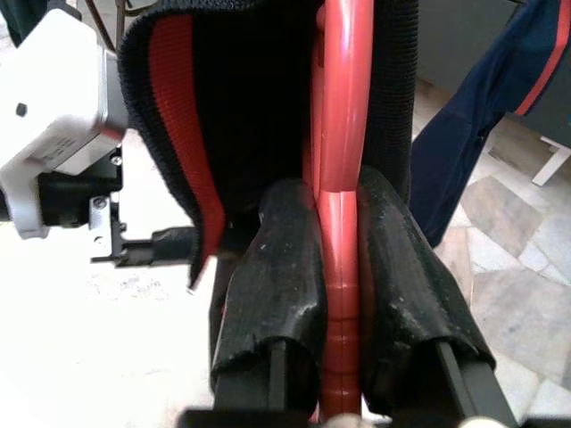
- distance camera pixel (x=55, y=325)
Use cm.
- 88.3cm, roughly.
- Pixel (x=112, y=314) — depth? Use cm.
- I'd say 90.6cm.
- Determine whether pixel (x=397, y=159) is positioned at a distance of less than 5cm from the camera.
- no
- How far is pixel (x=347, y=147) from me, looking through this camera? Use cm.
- Somewhere near 6.7cm.
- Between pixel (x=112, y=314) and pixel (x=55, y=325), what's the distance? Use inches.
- roughly 5.3in
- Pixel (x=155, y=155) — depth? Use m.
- Roughly 0.084m.
